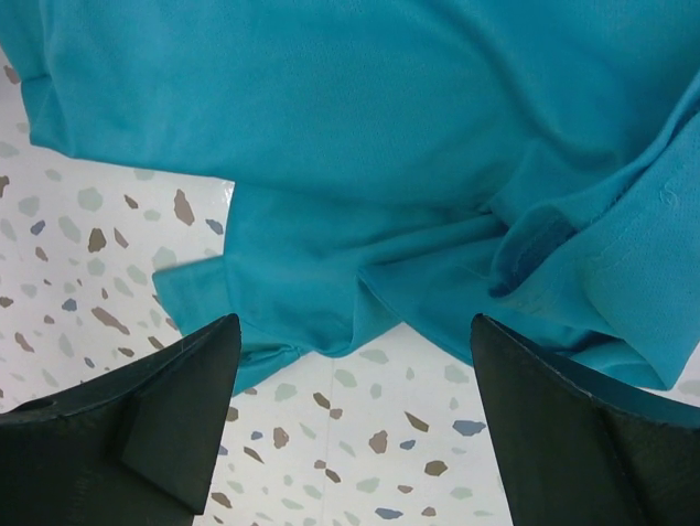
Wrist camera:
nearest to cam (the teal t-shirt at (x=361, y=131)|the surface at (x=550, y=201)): The surface at (x=550, y=201)
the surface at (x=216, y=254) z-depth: 26 cm
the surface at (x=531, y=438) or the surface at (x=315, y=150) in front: The surface at (x=531, y=438)
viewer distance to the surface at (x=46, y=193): 27 cm
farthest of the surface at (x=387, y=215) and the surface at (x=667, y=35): The surface at (x=387, y=215)
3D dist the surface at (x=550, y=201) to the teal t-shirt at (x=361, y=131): 8 cm
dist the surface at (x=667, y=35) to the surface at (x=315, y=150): 13 cm
